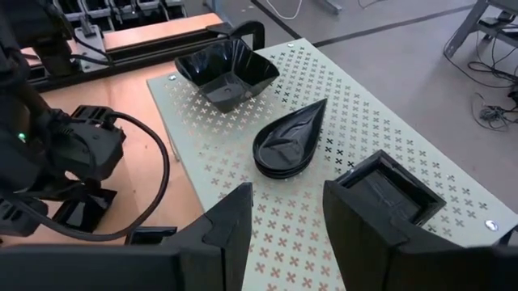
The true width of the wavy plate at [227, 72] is 3.1 in.
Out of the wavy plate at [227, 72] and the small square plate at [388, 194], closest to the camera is the small square plate.
